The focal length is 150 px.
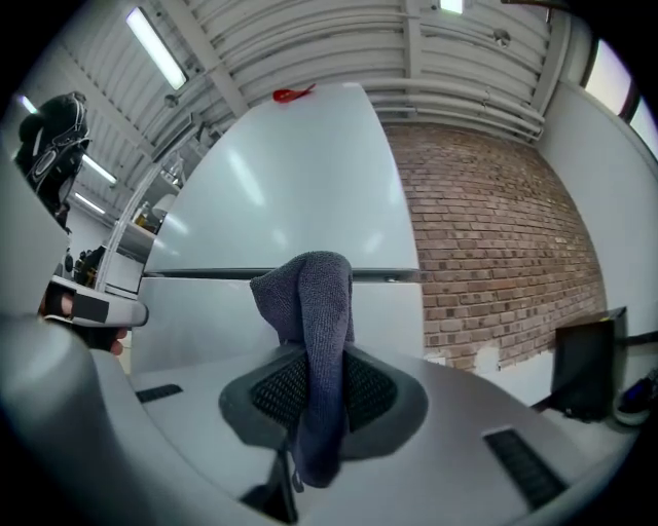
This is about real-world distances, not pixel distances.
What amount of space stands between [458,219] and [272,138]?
39.05 inches

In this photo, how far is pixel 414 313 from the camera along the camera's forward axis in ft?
0.393

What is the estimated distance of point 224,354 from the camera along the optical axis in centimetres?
13.2

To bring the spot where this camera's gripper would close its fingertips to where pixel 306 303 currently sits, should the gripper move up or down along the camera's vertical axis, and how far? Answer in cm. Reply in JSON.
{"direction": "up", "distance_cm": 3.0}

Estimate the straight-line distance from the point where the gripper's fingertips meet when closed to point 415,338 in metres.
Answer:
0.081

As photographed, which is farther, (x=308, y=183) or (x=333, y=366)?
(x=308, y=183)

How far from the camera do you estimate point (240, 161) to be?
271 millimetres

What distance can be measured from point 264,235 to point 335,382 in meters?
0.160

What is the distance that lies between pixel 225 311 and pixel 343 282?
0.445ft

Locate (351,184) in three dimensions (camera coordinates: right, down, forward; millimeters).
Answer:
(29, -103, 182)

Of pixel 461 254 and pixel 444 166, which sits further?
pixel 444 166

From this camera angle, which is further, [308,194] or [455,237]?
[455,237]

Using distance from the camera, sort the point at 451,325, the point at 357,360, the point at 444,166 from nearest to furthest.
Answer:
1. the point at 357,360
2. the point at 451,325
3. the point at 444,166

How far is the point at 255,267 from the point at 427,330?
742 mm

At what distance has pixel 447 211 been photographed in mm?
766

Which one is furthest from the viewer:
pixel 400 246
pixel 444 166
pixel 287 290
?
pixel 444 166

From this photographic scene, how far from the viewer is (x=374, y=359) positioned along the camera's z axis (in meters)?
0.078

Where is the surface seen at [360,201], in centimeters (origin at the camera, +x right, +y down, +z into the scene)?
(3.7, -7.4, 17.0)

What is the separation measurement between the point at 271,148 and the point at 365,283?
1.040ft

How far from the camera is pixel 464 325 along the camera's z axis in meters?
0.562

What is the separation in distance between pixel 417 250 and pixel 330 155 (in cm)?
70.3

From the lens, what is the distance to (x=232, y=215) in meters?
0.200

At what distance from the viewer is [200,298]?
0.160m

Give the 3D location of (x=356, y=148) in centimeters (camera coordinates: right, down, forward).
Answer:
(4.5, -18.8, 21.2)

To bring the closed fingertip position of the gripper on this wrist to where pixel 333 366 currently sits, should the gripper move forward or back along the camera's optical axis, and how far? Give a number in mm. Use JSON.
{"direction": "back", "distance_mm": 21}

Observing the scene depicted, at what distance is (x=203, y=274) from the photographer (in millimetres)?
172

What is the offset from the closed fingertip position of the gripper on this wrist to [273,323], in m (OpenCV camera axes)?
(-0.033, -0.011, 0.002)
